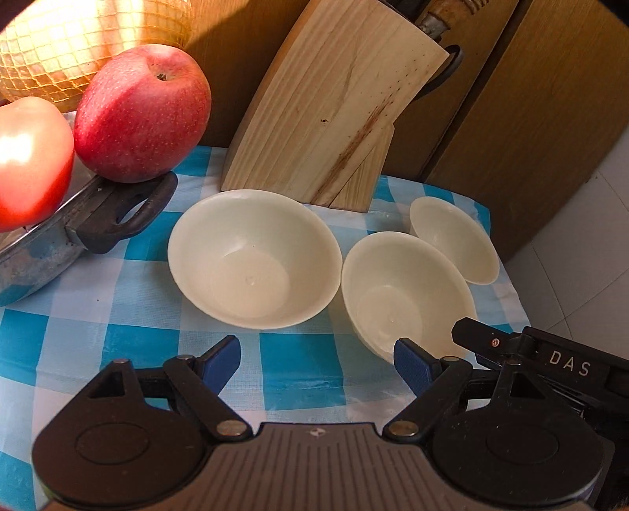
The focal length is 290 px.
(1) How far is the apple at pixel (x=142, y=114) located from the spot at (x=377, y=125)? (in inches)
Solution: 7.5
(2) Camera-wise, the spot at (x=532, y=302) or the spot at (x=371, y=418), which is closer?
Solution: spot at (x=371, y=418)
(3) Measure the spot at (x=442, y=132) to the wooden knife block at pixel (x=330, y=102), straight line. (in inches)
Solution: 7.7
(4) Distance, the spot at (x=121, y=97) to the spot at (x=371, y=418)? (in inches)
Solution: 9.6
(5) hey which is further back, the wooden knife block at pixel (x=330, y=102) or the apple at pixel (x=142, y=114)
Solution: wooden knife block
